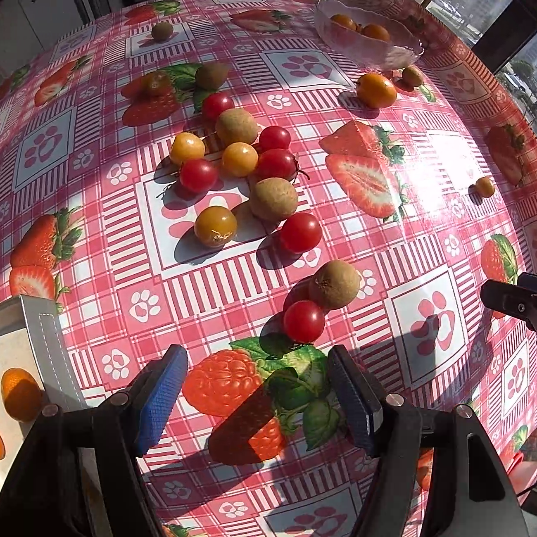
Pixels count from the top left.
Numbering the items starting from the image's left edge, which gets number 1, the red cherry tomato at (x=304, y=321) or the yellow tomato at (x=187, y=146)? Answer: the yellow tomato
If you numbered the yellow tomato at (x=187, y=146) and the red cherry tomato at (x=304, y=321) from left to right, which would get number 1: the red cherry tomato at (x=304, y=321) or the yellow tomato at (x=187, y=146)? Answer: the yellow tomato
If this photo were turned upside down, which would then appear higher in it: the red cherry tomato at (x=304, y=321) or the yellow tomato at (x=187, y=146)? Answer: the red cherry tomato
